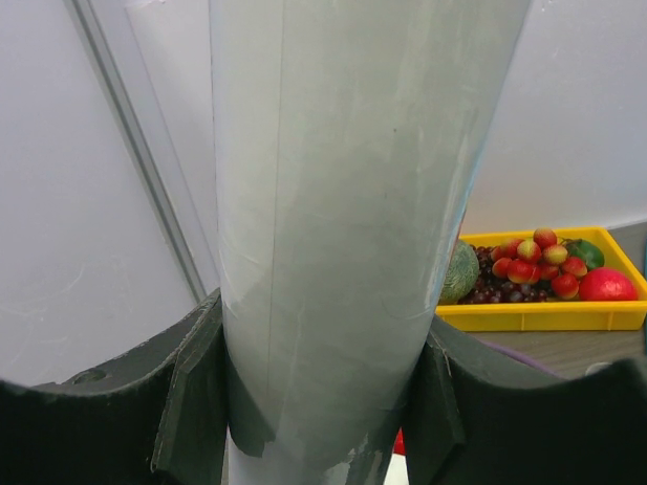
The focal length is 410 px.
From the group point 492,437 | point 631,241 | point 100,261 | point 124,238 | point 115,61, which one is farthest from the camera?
point 631,241

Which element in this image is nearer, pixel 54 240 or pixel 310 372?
pixel 310 372

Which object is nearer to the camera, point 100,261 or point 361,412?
point 361,412

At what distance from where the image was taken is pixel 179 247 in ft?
2.69

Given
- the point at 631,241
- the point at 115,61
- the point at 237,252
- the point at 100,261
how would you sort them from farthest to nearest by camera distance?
the point at 631,241, the point at 115,61, the point at 100,261, the point at 237,252

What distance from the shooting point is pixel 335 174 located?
6.7 centimetres

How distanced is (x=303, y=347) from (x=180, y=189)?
2.492ft

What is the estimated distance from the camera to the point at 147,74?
0.70 m

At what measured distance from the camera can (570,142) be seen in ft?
2.71

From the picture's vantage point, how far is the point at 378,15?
2.19 inches

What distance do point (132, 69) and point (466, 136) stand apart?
0.76 metres

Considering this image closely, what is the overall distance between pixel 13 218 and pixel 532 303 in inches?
27.13

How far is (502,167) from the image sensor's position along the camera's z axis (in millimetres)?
832

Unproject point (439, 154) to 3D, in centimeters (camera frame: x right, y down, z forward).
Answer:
(1.9, -1.4, 6.6)

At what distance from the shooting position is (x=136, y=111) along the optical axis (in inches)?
28.12

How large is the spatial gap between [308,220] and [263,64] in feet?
0.09

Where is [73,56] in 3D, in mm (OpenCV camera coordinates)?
(-366, -273, 601)

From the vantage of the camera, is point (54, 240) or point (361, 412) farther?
point (54, 240)

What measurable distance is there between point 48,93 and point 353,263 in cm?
60.3

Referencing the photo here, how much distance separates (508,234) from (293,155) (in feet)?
2.79

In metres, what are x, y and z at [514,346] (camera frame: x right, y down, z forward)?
(0.303, 0.165, 0.647)

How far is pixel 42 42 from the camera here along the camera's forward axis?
0.53m

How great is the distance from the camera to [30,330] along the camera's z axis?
40.4cm
